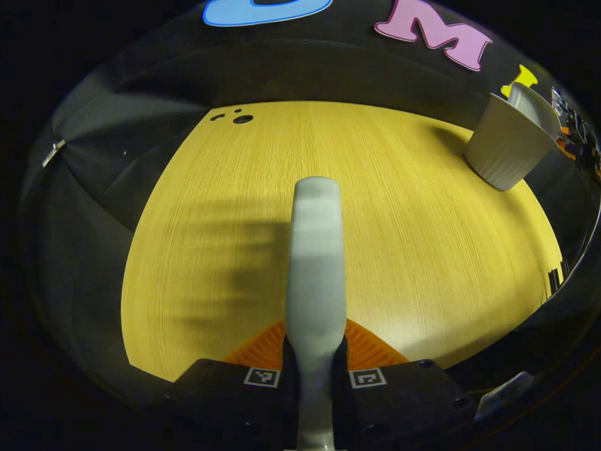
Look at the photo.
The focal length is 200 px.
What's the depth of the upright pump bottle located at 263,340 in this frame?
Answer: I can't find the upright pump bottle in this picture.
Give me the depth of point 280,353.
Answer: Around 3.5 in
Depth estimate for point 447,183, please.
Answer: Around 11.9 in
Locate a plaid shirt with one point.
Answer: There isn't a plaid shirt in this view.
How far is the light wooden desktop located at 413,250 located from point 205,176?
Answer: Around 13.5 in
